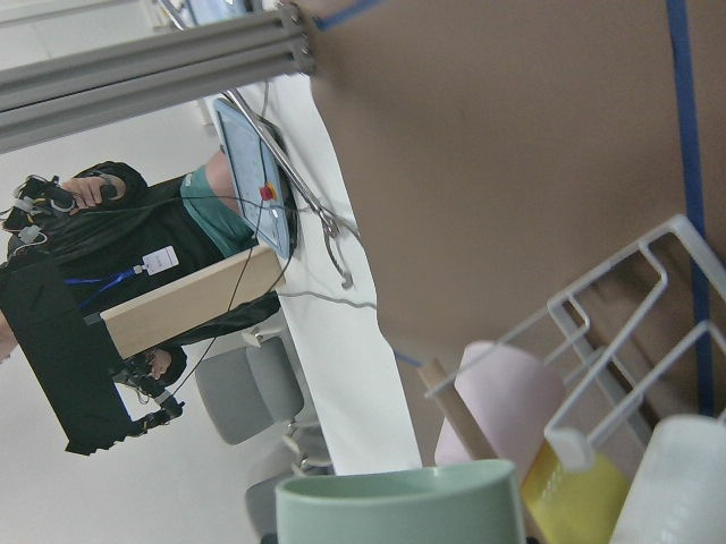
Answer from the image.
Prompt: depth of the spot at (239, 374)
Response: 254.9 cm

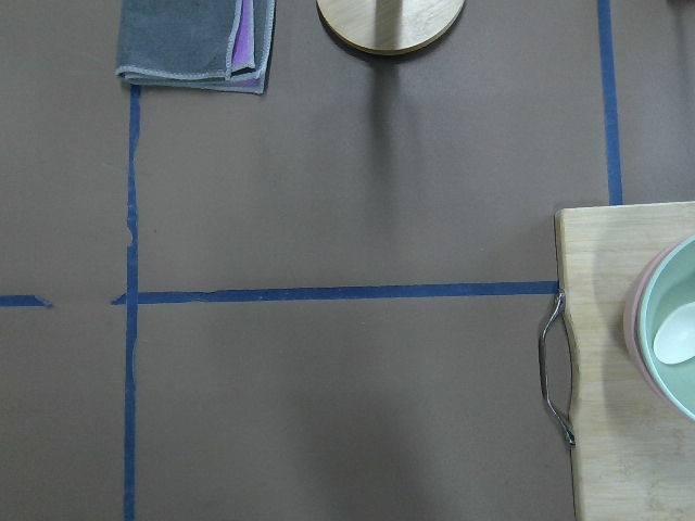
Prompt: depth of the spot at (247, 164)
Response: 43.1 cm

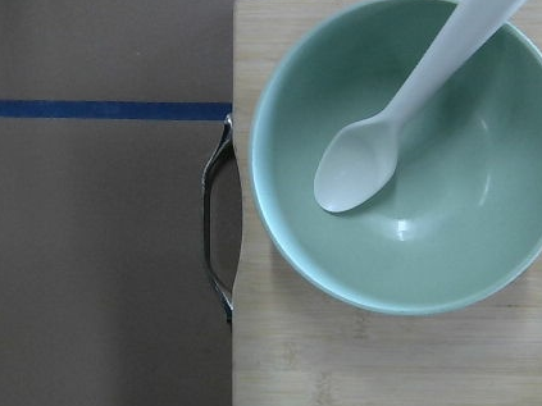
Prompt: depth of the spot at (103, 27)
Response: 35.5 cm

